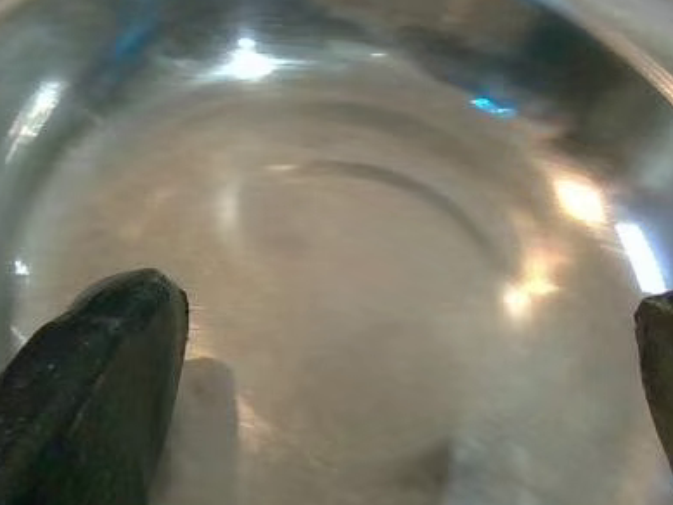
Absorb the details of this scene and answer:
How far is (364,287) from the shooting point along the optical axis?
0.485 ft

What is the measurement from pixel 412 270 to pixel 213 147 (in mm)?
51

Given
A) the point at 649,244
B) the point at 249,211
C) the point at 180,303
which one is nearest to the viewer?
the point at 180,303

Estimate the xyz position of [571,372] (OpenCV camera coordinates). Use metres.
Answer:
(0.051, 0.026, 0.153)

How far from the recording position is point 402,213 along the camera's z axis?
16.0cm

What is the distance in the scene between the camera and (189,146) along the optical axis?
0.152 m

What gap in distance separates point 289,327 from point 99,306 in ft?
0.195

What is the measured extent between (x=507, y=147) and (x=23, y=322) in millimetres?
118

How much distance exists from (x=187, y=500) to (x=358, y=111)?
0.097 m

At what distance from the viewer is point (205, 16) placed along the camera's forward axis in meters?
0.154

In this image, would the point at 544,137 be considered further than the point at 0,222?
Yes

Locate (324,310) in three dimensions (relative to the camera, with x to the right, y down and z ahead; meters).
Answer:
(-0.003, 0.012, 0.143)

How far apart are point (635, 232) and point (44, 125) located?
0.138 m

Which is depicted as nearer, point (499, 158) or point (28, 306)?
point (28, 306)

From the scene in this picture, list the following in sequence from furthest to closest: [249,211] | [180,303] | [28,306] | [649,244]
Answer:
[649,244], [249,211], [28,306], [180,303]

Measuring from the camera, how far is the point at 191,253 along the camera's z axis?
141 millimetres

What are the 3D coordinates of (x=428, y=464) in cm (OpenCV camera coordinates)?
(1.7, 4.0, 13.2)

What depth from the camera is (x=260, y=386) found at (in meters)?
0.132

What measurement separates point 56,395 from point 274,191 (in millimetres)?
92

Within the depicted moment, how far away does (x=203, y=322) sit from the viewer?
0.135 m

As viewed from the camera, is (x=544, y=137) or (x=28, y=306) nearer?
(x=28, y=306)

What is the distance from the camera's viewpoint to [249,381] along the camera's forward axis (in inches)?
5.18

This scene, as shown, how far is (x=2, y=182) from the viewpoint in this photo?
125 millimetres
